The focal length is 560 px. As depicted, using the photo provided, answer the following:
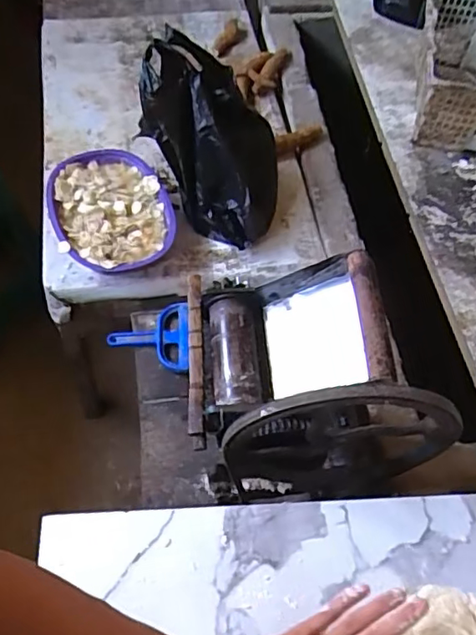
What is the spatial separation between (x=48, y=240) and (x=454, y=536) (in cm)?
85.5

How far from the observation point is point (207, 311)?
73.2 cm

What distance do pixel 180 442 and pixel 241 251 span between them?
1.326 feet

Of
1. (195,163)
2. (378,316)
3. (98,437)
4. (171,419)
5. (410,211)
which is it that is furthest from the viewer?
(98,437)

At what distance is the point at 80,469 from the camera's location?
144.8 cm

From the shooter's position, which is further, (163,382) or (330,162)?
(330,162)

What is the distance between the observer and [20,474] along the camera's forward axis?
1446 millimetres

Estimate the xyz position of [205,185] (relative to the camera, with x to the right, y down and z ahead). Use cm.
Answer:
(-6.4, -23.7, 104.2)

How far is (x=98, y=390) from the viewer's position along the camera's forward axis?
1.502m

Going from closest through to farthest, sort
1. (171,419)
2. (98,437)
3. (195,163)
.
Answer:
(171,419)
(195,163)
(98,437)

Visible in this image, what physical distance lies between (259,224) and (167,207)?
0.179 meters

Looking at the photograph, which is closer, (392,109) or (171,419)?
(171,419)

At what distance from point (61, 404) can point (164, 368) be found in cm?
69.9

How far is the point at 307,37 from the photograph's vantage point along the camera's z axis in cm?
154.7

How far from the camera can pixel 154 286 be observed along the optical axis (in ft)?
3.460

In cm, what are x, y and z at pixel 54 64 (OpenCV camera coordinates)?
(-44.9, -60.5, 138.3)

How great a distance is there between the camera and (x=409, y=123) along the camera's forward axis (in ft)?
4.267

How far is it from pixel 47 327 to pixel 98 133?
534 millimetres

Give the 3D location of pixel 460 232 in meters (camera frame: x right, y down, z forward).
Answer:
(0.427, -0.159, 1.136)

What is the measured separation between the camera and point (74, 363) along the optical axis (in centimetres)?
150.7

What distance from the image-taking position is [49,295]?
103.0cm

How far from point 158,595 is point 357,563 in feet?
0.666

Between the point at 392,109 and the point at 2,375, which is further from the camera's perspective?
the point at 2,375
